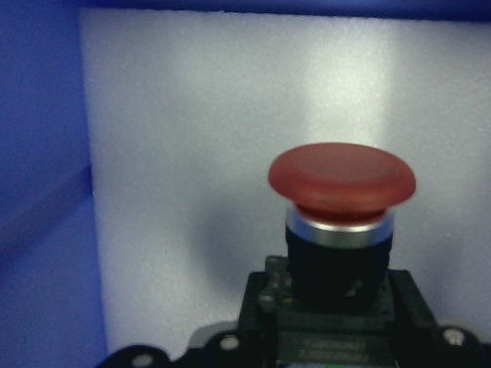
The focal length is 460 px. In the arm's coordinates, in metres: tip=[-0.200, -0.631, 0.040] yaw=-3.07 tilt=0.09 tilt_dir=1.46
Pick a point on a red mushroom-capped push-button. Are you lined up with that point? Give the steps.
Red mushroom-capped push-button: pixel (339, 184)
Going straight down, the gripper lands at: (328, 287)
Gap right in the image ≈ 0.002 m
Gap up in the image ≈ 0.051 m
Image right, in the arm's axes = (cos(yaw), sin(yaw)) = (cos(-3.07), sin(-3.07)) = (-0.997, -0.072)
Image up, in the arm's axes = (-sin(yaw), cos(yaw)) = (0.072, -0.997)
Move = gap right × image right + gap up × image up = 0.002 × (-0.997, -0.072) + 0.051 × (0.072, -0.997) = (0.002, -0.051) m
Target = tip + move = (-0.200, -0.631) + (0.002, -0.051) = (-0.198, -0.682) m
Distance to move = √(0.002² + (-0.051)²) = 0.051 m
Lined up (within 0.02 m)? 0.051 ≥ 0.02, so no
